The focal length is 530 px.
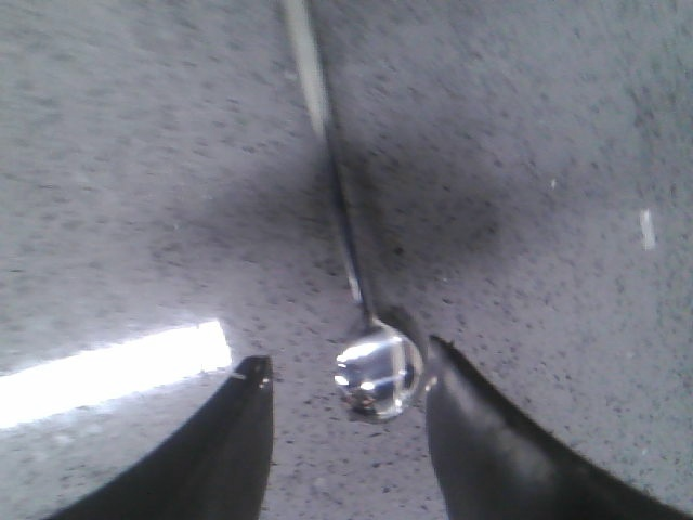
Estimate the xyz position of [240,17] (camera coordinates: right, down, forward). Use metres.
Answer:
(-0.040, -0.089, 0.208)

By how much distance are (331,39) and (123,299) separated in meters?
0.131

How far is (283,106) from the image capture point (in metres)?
0.213

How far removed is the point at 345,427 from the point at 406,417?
27 mm

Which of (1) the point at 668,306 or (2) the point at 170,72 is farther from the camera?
(1) the point at 668,306

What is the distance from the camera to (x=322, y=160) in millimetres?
216

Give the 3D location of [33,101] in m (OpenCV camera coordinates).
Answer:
(-0.114, -0.054, 0.198)

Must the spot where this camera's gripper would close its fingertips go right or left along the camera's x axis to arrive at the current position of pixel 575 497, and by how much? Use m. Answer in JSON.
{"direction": "right", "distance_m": 0.025}

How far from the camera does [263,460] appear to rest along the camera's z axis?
10.3 cm

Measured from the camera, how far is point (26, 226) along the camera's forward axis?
200 millimetres

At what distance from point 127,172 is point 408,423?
0.155 metres

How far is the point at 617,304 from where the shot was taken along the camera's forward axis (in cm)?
24.4

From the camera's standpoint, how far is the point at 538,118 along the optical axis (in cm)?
23.1

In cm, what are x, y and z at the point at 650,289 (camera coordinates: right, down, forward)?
(14.1, 1.9, 24.7)

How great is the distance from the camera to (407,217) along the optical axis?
0.225m

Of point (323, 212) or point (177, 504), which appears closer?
point (177, 504)

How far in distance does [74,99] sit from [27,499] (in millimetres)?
155

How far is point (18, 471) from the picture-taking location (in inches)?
8.13

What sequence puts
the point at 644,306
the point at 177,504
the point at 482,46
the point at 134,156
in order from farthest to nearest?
the point at 644,306, the point at 482,46, the point at 134,156, the point at 177,504

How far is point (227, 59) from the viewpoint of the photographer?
208mm

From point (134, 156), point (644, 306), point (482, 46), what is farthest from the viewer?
point (644, 306)

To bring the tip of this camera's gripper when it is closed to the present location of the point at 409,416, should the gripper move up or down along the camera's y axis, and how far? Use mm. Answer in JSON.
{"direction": "down", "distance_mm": 41}

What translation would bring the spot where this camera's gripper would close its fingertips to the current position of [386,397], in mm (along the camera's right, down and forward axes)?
(15, 32, 113)

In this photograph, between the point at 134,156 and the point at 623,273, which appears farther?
the point at 623,273

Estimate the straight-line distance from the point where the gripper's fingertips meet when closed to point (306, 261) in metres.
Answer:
0.107

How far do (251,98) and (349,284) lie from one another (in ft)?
0.277

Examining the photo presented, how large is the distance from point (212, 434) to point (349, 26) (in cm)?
17.9
